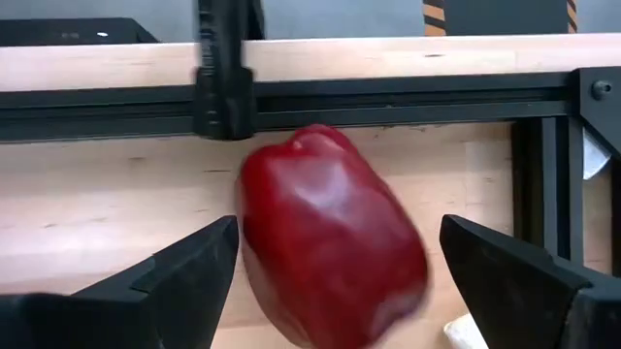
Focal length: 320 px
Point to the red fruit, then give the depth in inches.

(x=330, y=246), 3.9 inches

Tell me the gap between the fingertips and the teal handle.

can't see any teal handle

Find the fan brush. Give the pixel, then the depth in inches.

no fan brush in this image

